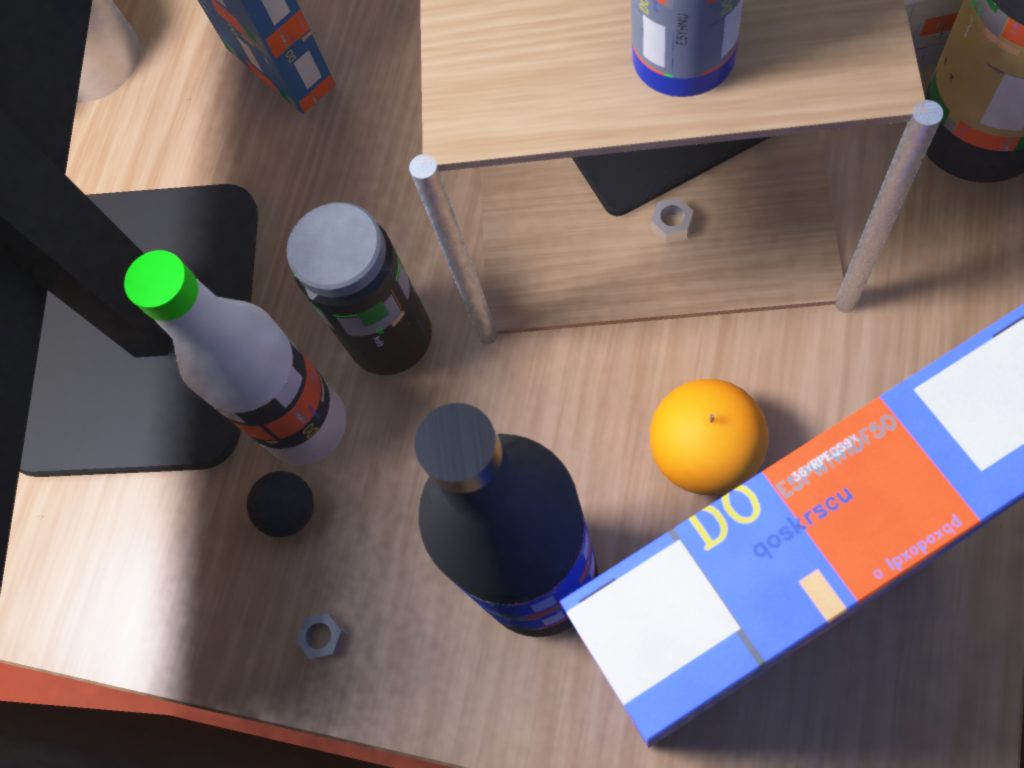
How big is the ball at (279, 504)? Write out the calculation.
Real size: about 4.2 cm
Opposite edges: (246, 504), (313, 504)
Size in the image = 313 - 246 = 67 px
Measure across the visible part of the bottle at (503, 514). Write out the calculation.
Real size: about 7.4 cm
Opposite edges: (449, 577), (556, 456)
Size in the image = sqrt((556 - 449)^2 + (577 - 456)^2) = 162 px
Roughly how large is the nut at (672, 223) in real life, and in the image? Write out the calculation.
Real size: about 3.0 cm
Opposite edges: (672, 199), (672, 241)
Size in the image = 241 - 199 = 42 px
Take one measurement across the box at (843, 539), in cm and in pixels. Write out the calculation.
Real size: about 5.6 cm
Opposite edges: (789, 454), (880, 595)
Size in the image = sqrt((880 - 789)^2 + (595 - 454)^2) = 168 px
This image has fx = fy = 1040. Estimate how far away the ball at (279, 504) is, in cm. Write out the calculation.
Distance = focal length * real size / size in the image = 1040 * 4.2 / 67 = 65.2 cm
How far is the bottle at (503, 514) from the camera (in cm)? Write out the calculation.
Distance = focal length * real size / size in the image = 1040 * 7.4 / 162 = 47.5 cm
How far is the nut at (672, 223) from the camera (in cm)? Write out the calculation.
Distance = focal length * real size / size in the image = 1040 * 3.0 / 42 = 74.3 cm
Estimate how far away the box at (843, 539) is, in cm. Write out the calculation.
Distance = focal length * real size / size in the image = 1040 * 5.6 / 168 = 34.7 cm
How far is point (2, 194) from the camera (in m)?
0.546
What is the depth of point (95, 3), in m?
0.774
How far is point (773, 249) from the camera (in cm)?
70.7
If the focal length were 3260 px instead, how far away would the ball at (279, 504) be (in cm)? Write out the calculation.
Distance = focal length * real size / size in the image = 3260 * 4.2 / 67 = 204.4 cm
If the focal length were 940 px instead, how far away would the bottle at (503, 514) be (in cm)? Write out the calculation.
Distance = focal length * real size / size in the image = 940 * 7.4 / 162 = 42.9 cm
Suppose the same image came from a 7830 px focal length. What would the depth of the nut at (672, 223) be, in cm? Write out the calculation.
Distance = focal length * real size / size in the image = 7830 * 3.0 / 42 = 559.3 cm
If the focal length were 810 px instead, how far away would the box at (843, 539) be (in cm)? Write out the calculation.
Distance = focal length * real size / size in the image = 810 * 5.6 / 168 = 27.0 cm
